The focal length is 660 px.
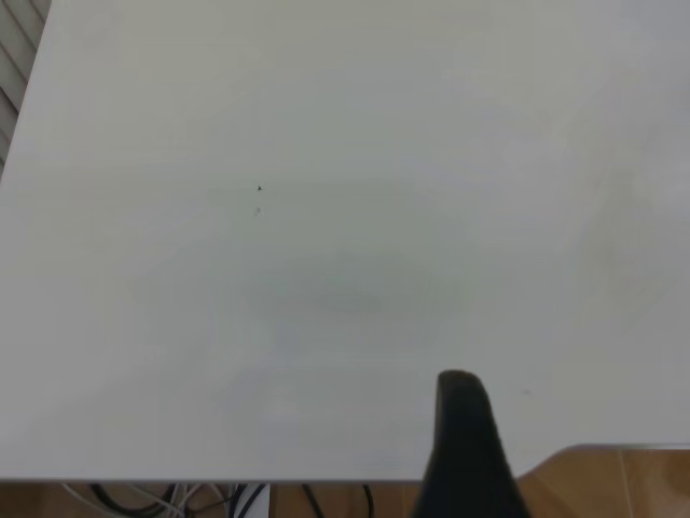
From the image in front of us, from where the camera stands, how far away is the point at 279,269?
51.4 cm

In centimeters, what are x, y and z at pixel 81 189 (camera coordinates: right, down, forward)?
(-22.2, -6.4, 54.5)

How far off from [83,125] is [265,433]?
12.33 inches

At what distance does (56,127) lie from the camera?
57.2cm

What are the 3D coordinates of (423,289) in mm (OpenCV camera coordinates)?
(55, 18, 507)

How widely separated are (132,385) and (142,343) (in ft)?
0.104

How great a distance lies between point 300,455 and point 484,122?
320 mm

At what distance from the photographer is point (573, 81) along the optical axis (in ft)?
1.954

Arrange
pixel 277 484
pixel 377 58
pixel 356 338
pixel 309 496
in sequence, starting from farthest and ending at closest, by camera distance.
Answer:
pixel 309 496 → pixel 377 58 → pixel 356 338 → pixel 277 484

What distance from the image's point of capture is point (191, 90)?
59.0 cm

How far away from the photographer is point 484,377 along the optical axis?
47.7cm

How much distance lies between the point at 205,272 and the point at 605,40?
42.1cm

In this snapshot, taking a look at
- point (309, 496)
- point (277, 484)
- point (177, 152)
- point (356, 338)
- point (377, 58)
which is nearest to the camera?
point (277, 484)

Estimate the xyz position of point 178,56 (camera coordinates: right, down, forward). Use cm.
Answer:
(-15.8, -19.2, 60.7)

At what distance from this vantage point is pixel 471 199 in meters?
0.542

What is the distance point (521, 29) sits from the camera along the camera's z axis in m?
0.622

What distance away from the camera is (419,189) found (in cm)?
54.6

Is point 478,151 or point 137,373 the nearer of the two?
point 137,373

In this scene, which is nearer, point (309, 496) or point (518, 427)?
point (518, 427)

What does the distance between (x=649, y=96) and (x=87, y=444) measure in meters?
0.536

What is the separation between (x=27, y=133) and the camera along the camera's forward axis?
569 mm

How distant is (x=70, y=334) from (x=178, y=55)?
0.273 meters

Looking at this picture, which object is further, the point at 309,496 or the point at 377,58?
the point at 309,496
